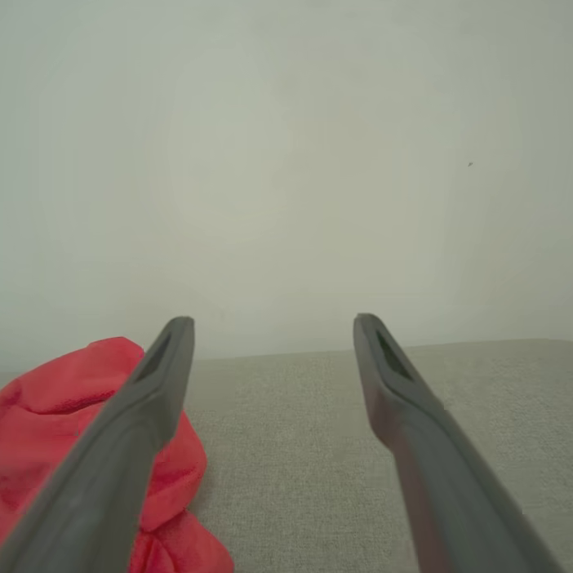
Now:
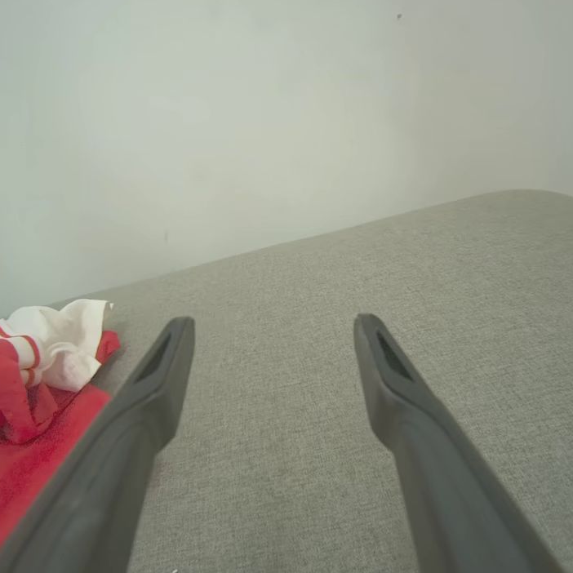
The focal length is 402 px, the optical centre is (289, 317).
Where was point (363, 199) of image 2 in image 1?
[412, 317]
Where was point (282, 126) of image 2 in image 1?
[348, 241]
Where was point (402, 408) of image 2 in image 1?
on the gripper
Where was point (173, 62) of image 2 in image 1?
[262, 173]
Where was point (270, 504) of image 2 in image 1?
out of view
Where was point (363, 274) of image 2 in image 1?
hidden
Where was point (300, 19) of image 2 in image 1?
[382, 156]
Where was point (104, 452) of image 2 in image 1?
on the gripper
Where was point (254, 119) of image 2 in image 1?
[324, 231]
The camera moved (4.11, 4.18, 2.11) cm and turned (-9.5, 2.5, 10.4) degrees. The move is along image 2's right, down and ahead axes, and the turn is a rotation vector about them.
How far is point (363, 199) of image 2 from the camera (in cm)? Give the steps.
Match in image 1: (412, 317)
Lens distortion: small
With the camera's turn undone = (412, 317) rotated by (9.5, -2.5, -10.4) degrees = (387, 230)
Parallax in y = 230 - 199 = 31 px
Pixels from centre = 230 - 317 = -87 px
Depth = (focal length * move down - pixels from centre * move ahead) / parallax = (402 * 4.18 - (-87) * 2.11) / 31 = (1680.36 - (-183.57)) / 31 = 1863.93 / 31 = 60.1 cm
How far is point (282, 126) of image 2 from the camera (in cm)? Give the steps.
Match in image 1: (348, 241)
Lens distortion: small
With the camera's turn undone = (348, 241) rotated by (9.5, -2.5, -10.4) degrees = (311, 162)
Parallax in y = 162 - 126 = 36 px
Pixels from centre = 162 - 317 = -155 px
Depth = (focal length * move down - pixels from centre * move ahead) / parallax = (402 * 4.18 - (-155) * 2.11) / 36 = (1680.36 - (-327.05)) / 36 = 2007.41 / 36 = 55.8 cm
